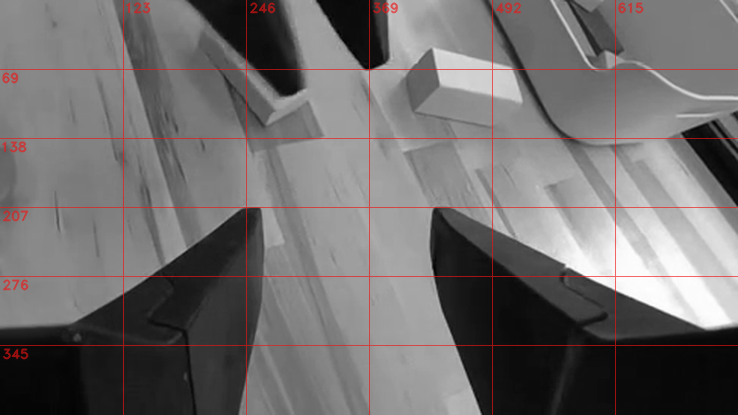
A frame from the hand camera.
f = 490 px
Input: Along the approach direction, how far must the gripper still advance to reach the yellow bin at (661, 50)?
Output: 28.7 centimetres
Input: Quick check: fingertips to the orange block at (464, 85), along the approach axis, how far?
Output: 18.2 centimetres
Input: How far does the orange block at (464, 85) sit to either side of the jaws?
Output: 8.0 centimetres to the right
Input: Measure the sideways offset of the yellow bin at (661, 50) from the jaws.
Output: 26.5 centimetres to the right
